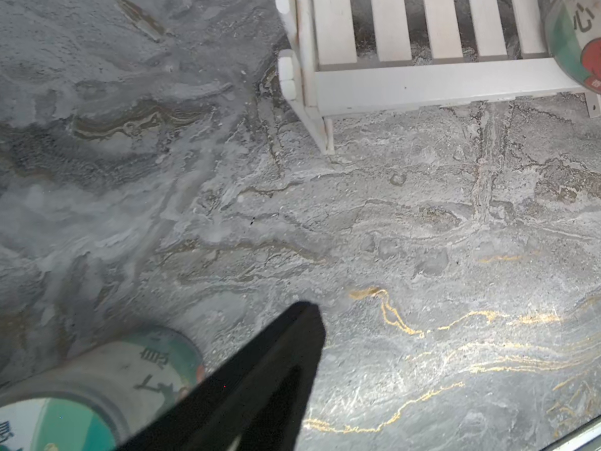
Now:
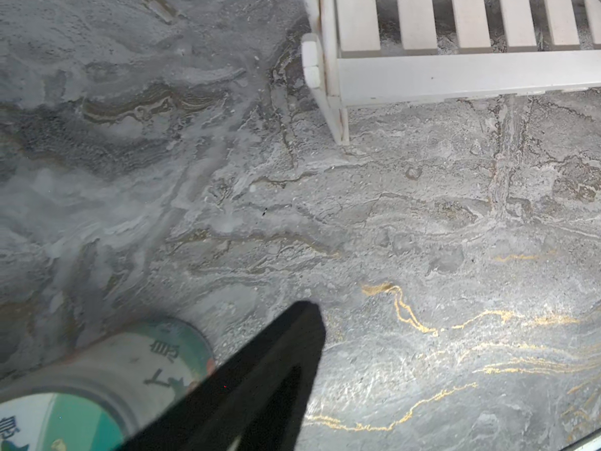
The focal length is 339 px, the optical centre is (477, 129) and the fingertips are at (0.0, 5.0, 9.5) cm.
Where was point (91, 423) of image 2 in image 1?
[82, 427]
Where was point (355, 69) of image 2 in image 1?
[332, 81]
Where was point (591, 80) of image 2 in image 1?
[559, 86]
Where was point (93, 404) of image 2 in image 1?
[85, 408]
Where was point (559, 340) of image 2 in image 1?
[544, 338]
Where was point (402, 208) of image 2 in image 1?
[387, 213]
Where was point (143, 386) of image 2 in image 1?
[134, 391]
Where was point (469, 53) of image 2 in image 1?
[441, 63]
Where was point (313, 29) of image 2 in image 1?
[292, 45]
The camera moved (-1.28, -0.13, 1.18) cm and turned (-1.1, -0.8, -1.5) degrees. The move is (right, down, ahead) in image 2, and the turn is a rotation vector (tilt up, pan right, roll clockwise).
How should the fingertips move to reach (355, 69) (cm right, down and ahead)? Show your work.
Match in image 1: (332, 81)
Lens distortion: small
With the camera's turn undone = (332, 81) rotated by (1.1, 0.8, 1.5) degrees = (339, 71)
Parallax in x = 339 − 355 = -16 px
Pixels from centre = 339 − 477 = -138 px
Depth = (focal length × move right − pixels from centre × move ahead) / parallax = (339 × (-1.28) − (-138) × 1.18) / (-16) = (-433.92 − (-162.84)) / (-16) = -271.08 / (-16) = 16.9 cm
Right of the camera ≈ -6.1 cm
Down from the camera ≈ -2.8 cm
Offset = (right, down, depth) − fingertips = (-6.1, -2.8, 16.9) − (0.0, 5.0, 9.5) = (-6.1, -7.8, 7.4) cm
If I closed now, would that point be between the fingertips? no
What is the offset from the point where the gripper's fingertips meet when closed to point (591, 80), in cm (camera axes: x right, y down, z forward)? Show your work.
Match in image 1: (559, 86)
Lens distortion: small
With the camera's turn undone = (559, 86) rotated by (1.1, 0.8, 1.5) degrees = (565, 81)
Parallax in x = 565 − 591 = -26 px
Pixels from centre = 565 − 477 = 88 px
Depth = (focal length × move right − pixels from centre × move ahead) / parallax = (339 × (-1.28) − 88 × 1.18) / (-26) = (-433.92 − 103.84) / (-26) = -537.76 / (-26) = 20.7 cm
Right of the camera ≈ 6.9 cm
Down from the camera ≈ -2.8 cm
Offset = (right, down, depth) − fingertips = (6.9, -2.8, 20.7) − (0.0, 5.0, 9.5) = (6.9, -7.8, 11.2) cm
If I closed now, would that point be between the fingertips? no
